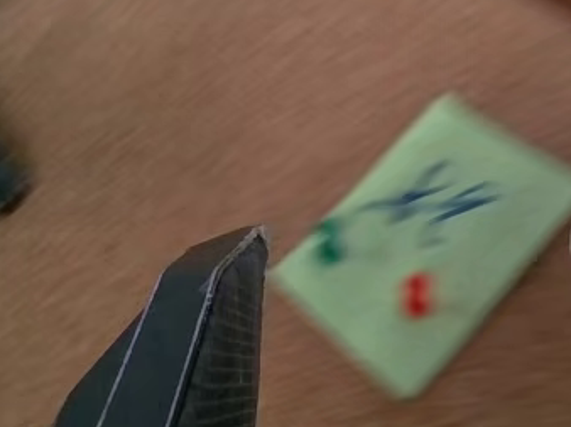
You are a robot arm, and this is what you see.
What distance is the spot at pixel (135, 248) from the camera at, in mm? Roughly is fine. 199 mm.
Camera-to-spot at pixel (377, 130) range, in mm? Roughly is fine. 197 mm.
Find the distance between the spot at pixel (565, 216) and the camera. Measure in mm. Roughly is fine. 165 mm.
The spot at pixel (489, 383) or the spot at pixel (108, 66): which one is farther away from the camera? The spot at pixel (108, 66).
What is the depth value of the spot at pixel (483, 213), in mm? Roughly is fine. 172 mm.
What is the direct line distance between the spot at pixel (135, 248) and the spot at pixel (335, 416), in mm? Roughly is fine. 78 mm.
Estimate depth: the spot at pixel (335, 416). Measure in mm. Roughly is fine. 157 mm.
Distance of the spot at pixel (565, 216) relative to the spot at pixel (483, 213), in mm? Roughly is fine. 21 mm.
